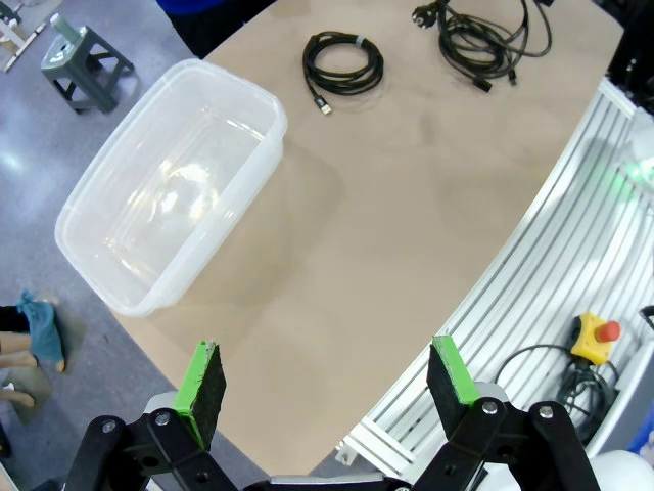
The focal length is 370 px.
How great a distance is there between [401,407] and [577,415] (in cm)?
37.3

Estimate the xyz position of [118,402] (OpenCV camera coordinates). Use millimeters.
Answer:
(-903, 658, 1350)

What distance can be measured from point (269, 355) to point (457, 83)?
20.55 inches

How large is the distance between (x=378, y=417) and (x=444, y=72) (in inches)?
23.95

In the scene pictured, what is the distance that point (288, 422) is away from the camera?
1.541 ft

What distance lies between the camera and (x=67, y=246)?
0.424 m

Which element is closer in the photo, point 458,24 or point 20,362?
point 458,24

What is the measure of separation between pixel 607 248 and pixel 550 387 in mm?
317

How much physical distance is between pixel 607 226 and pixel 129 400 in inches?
69.19

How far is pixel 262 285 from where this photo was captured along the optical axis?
1.672ft

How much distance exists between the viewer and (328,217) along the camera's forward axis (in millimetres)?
521

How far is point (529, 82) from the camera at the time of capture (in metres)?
0.544

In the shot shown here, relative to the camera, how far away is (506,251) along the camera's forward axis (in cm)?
64.0

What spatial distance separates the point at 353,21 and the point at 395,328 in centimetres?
53.8

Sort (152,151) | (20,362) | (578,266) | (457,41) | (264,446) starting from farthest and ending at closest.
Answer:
(20,362)
(578,266)
(457,41)
(152,151)
(264,446)

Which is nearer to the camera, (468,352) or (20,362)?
(468,352)

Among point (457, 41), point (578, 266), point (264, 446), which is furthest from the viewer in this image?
point (578, 266)

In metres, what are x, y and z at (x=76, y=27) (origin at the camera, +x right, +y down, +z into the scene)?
(-1.782, -1.608, 1.860)

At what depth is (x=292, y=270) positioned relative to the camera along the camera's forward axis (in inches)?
20.11

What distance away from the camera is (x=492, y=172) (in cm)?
51.7

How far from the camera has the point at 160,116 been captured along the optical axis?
50.9cm

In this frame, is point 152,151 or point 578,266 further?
point 578,266

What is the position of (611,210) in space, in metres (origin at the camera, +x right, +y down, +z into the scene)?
(0.629, -0.091, 0.636)
